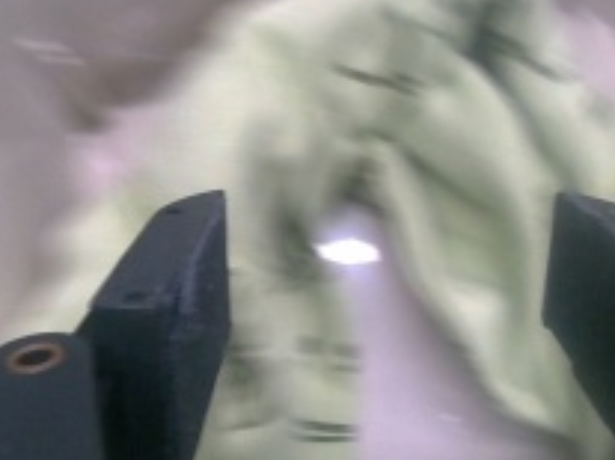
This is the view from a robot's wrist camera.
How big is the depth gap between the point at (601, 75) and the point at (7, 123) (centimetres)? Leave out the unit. 4.2
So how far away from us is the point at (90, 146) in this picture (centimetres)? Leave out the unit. 19.8
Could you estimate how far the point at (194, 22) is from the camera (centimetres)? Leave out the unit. 18.3
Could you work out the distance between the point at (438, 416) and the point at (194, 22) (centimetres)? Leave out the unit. 13.1
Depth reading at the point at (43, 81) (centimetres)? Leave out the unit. 17.3
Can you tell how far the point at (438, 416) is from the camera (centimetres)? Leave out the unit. 18.2
